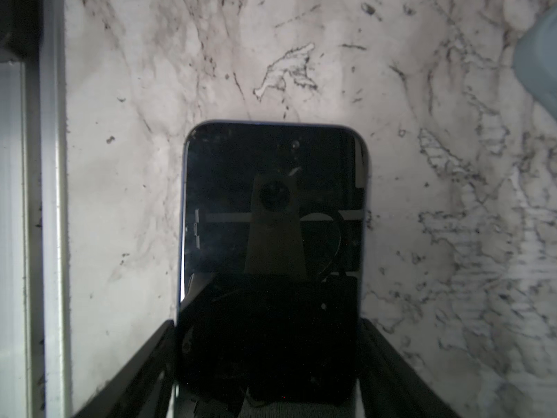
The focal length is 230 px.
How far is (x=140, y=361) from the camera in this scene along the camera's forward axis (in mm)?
71

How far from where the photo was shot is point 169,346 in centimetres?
8.4

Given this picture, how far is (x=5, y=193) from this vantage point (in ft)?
0.334

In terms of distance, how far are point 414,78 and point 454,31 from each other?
2.4cm

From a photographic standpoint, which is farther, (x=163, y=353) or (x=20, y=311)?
(x=20, y=311)

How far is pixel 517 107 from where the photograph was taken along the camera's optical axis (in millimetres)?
97

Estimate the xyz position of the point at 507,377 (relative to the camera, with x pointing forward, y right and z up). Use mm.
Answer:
(100, 91, -63)

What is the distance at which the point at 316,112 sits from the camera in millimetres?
99

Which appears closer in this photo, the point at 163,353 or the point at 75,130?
the point at 163,353

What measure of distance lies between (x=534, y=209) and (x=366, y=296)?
0.074 m

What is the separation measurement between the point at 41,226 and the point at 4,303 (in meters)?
0.038

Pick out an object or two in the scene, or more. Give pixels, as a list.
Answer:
- phone (274, 202)

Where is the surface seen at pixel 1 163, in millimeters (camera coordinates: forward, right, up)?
(102, -129, 20)

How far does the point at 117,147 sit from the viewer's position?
0.101 m

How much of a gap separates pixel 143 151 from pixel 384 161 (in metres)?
0.104

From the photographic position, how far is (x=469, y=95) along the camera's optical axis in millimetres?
98

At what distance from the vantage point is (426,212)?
99mm

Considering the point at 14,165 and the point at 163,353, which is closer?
the point at 163,353
